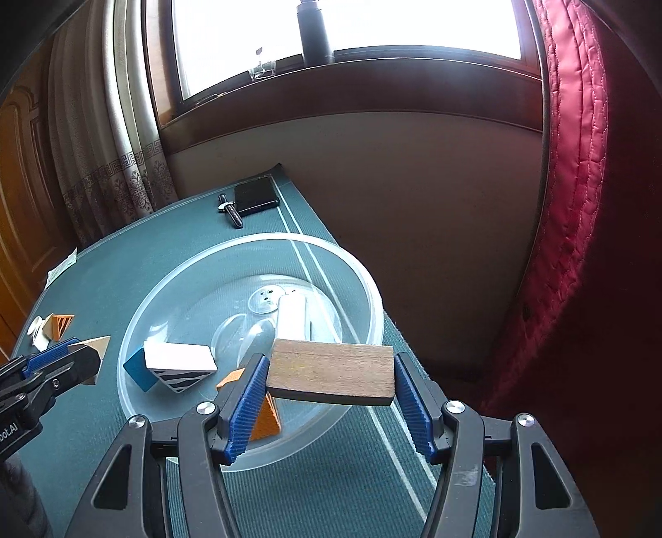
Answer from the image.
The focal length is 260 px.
Of the white striped wedge @ [182, 366] and the flat wooden block @ [331, 371], the shallower in depth is the flat wooden block.
The segment joining the flat wooden block @ [331, 371] and the blue block @ [137, 366] has a length of 16.1 cm.
Behind the spot at pixel [485, 434], at a greater camera distance, sits the spot at pixel [135, 388], by 8.2 cm.
Comparing the spot at pixel [480, 106] and the blue block @ [137, 366], the more distant object is the spot at pixel [480, 106].
